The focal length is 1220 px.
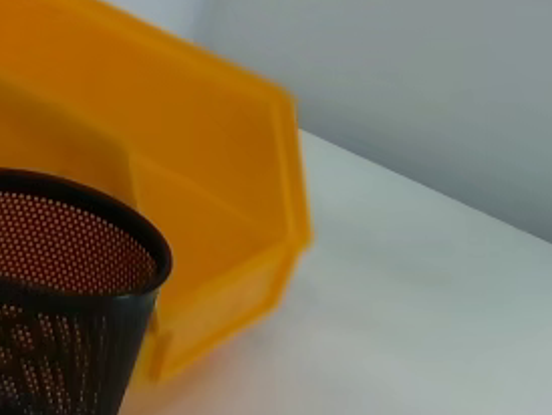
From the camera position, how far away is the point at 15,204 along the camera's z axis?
423 millimetres

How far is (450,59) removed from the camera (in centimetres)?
87.6

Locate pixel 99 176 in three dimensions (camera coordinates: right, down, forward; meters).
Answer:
(-0.063, -0.011, 0.443)

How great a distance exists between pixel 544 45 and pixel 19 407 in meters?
0.571

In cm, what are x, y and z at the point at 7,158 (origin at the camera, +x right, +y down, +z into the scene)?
(-10.0, -1.8, 46.2)

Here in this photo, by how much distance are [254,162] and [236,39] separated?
0.385 metres

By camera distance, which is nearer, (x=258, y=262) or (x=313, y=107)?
(x=258, y=262)

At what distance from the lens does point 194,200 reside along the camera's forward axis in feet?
1.866

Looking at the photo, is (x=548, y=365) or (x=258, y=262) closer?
(x=258, y=262)

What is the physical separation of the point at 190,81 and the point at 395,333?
181 mm

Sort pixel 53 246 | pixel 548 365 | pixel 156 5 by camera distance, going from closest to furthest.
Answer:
pixel 53 246, pixel 548 365, pixel 156 5

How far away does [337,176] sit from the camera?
2.727ft

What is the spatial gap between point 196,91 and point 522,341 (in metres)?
0.251

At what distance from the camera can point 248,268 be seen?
1.683 ft

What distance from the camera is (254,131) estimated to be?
555 mm

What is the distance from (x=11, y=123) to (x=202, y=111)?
0.124 m

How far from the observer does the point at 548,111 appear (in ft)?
2.830

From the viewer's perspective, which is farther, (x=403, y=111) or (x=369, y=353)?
(x=403, y=111)

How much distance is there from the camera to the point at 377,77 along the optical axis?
0.898m

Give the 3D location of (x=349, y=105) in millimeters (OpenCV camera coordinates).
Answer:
(55, -76, 912)

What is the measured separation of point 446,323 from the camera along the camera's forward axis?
26.56 inches

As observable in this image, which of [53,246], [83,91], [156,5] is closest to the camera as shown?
[53,246]
